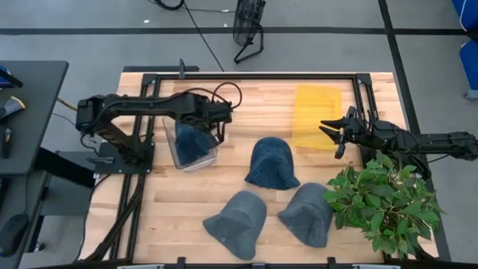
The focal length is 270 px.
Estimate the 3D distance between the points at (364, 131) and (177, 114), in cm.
58.1
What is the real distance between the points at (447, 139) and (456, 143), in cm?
2.7
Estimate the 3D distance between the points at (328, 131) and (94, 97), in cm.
69.5
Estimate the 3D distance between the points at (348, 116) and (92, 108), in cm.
77.3
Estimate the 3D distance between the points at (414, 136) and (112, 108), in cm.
87.8
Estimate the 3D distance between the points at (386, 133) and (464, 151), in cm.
29.3
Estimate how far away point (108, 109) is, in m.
0.645
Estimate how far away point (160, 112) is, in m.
0.697
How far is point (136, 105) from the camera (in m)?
0.672
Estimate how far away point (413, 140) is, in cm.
84.7
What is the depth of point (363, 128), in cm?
87.3
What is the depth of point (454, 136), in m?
0.839
